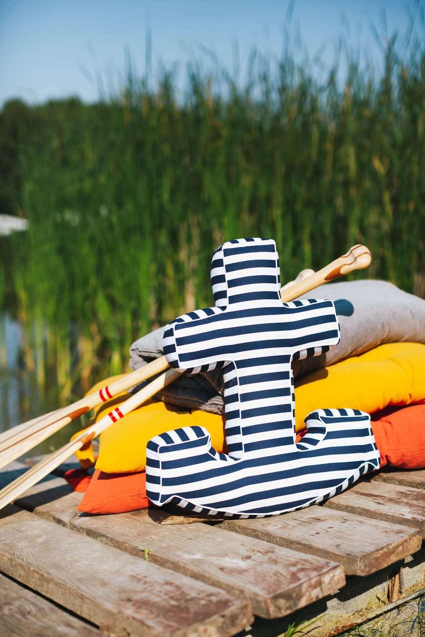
The distance between the camera and the weathered wooden plank at [208, 557] comes out to 1.5 m.
From the oar handle at [330, 272] to the anchor shaped cushion at [257, 399] it is 0.3 m.
The distance between the lens and the anchor shaped cushion at [257, 399] is 1.6 m.
The oar handle at [330, 272] is at a depth of 1.8 m.
The distance from the camera to the orange cushion at [114, 493] is 1.7 m.
